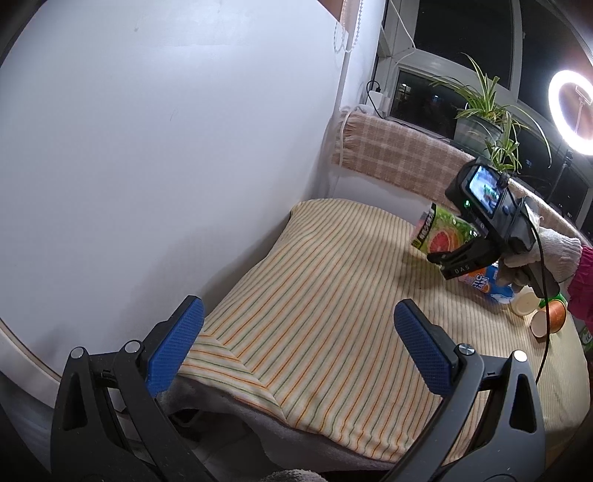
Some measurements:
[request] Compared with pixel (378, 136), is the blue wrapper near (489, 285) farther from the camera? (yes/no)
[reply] No.
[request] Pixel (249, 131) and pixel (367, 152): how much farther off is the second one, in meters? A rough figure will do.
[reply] In this image, pixel (367, 152) is behind pixel (249, 131) by roughly 0.22 m.
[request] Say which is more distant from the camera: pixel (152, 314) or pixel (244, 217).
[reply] Of pixel (152, 314) and pixel (244, 217), the one with the larger depth is pixel (244, 217).
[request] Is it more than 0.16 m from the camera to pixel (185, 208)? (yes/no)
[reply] Yes.
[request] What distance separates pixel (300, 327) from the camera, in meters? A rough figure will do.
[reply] The z-distance from the camera to pixel (300, 327) is 0.22 m.
